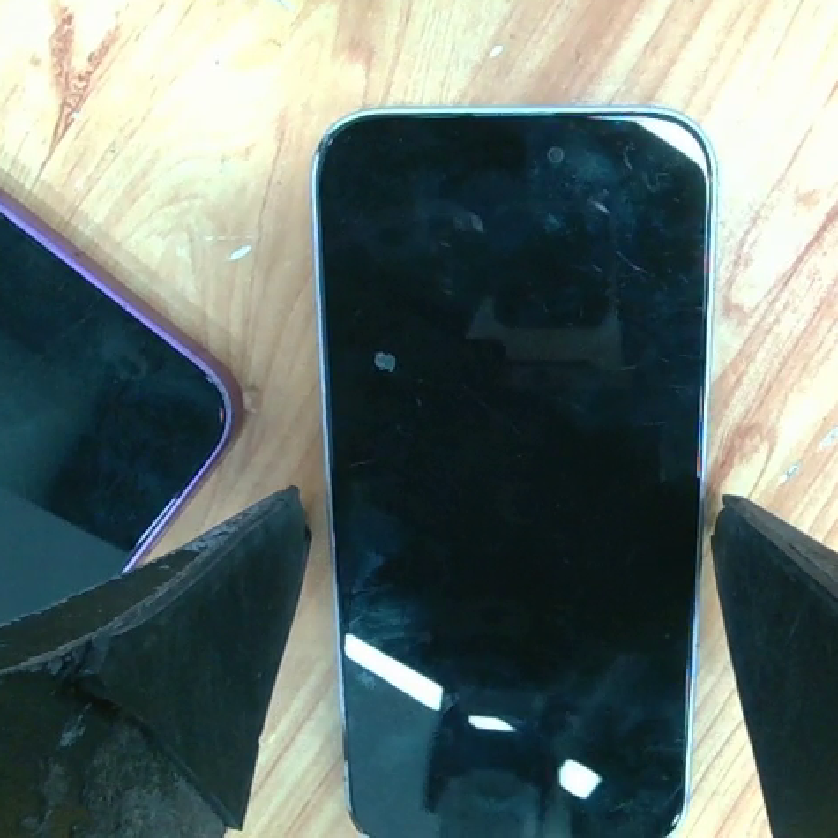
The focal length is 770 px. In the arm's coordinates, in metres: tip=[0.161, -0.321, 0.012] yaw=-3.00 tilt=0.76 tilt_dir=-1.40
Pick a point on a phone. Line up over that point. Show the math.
Phone: at (514, 397)
Going straight down, the gripper lands at: (509, 511)
Offset right in the image ~ 0.000 m
Offset up in the image ~ 0.023 m
Image right, in the arm's axes = (cos(yaw), sin(yaw)) = (cos(-3.00), sin(-3.00)) = (-0.990, -0.141)
Image up, in the arm's axes = (-sin(yaw), cos(yaw)) = (0.141, -0.990)
Move = offset right * image right + offset up * image up = 0.000 * (-0.990, -0.141) + 0.023 * (0.141, -0.990) = (0.003, -0.023) m
New position = tip + move = (0.161, -0.321) + (0.003, -0.023) = (0.164, -0.344) m
Distance to move = sqrt(0.003**2 + (-0.023)**2) = 0.023 m
Already lined up (within 0.02 m)? 0.023 >= 0.02, so no
